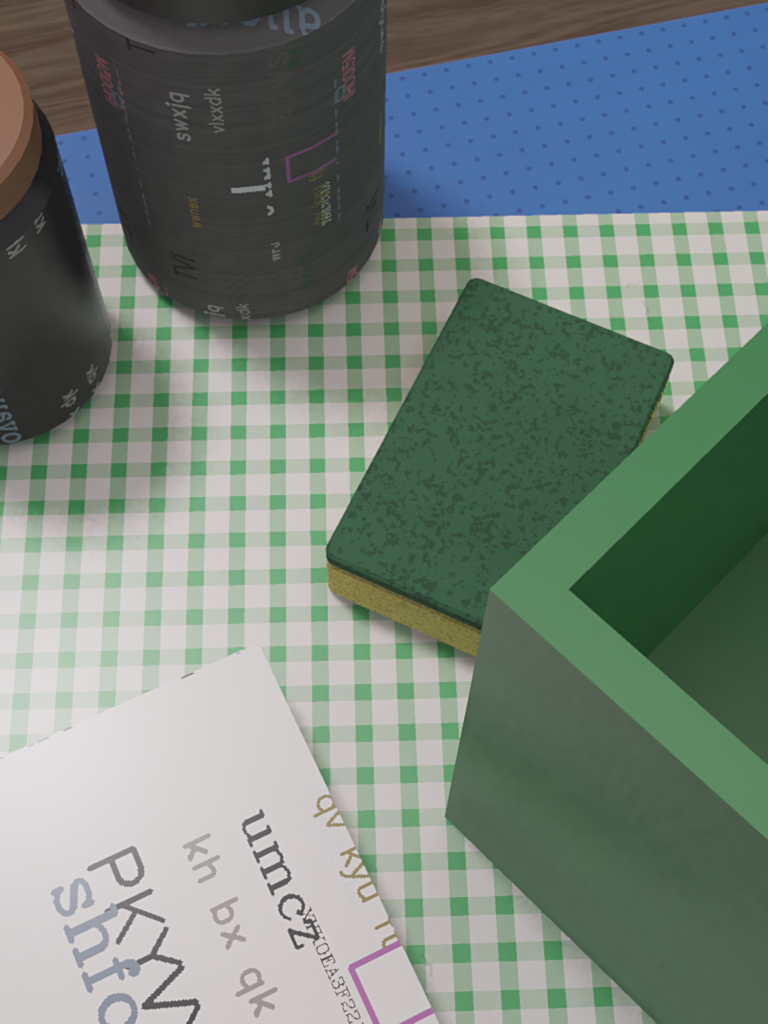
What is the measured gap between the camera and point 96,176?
507mm

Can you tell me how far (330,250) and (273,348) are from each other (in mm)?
40

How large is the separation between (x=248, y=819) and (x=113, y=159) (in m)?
0.195

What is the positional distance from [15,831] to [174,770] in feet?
0.141

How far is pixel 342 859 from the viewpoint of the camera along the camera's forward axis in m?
0.374

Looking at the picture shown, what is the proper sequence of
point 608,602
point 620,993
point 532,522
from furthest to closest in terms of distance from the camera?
point 532,522, point 620,993, point 608,602

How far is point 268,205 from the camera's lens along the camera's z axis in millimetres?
421

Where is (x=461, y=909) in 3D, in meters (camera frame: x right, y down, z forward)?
(0.021, 0.109, 0.401)

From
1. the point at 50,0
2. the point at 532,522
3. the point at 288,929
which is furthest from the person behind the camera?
the point at 50,0

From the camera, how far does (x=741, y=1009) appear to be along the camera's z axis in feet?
1.046

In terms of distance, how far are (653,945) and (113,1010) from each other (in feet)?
0.432

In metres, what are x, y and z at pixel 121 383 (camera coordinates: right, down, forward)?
(-0.084, -0.041, 0.470)

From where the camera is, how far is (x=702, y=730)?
0.247m

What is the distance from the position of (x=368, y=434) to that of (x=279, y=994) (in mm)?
178

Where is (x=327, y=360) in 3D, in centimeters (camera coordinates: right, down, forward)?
(-1.8, -4.9, 47.4)

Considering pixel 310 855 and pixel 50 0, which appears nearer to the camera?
pixel 310 855

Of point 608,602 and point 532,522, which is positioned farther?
point 532,522

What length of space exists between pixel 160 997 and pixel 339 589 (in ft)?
0.420

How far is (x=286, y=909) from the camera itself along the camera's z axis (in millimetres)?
368

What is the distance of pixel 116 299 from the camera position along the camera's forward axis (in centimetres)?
48.4

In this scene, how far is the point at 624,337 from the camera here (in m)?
0.445

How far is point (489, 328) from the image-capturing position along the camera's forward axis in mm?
446

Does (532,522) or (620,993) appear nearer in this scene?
(620,993)
